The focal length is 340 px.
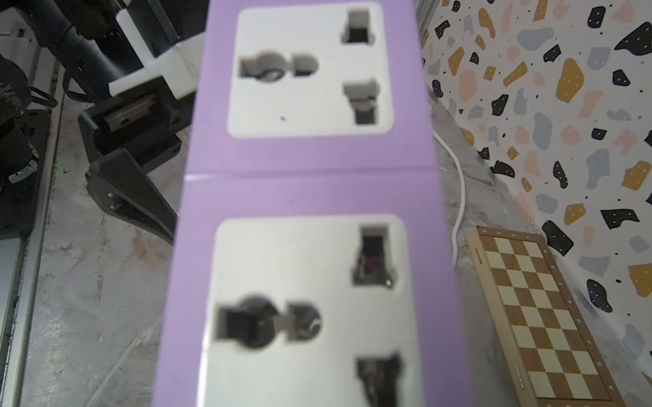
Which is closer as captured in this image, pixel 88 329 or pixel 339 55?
pixel 339 55

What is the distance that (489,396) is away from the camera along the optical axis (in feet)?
1.34

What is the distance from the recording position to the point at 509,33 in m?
0.64

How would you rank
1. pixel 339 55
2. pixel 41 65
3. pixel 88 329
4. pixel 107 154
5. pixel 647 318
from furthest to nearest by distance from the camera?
pixel 41 65
pixel 647 318
pixel 88 329
pixel 107 154
pixel 339 55

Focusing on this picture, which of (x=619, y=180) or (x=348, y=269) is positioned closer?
(x=348, y=269)

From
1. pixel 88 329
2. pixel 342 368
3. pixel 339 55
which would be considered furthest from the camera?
pixel 88 329

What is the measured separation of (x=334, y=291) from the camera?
0.06 m

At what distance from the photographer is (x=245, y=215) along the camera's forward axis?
0.205ft

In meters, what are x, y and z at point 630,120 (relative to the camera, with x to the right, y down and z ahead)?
(0.429, -0.109, 0.490)

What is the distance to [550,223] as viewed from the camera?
1.997 feet

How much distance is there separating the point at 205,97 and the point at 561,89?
2.174 feet

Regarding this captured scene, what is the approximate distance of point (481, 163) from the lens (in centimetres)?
69.2

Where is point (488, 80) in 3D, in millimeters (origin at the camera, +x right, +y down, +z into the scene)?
(324, -230, 690)

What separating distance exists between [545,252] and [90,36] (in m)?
0.61

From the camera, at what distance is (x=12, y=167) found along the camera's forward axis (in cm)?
39.8

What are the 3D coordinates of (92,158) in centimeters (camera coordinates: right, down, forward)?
(-13.5, -2.4, 19.3)

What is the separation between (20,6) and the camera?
0.22 meters

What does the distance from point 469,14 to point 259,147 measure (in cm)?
79.8

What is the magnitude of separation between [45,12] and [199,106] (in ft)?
0.78

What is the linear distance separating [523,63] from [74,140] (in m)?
0.74

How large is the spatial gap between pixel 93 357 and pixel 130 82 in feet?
0.90

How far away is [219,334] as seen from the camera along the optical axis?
57 millimetres

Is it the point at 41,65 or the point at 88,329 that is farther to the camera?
the point at 41,65
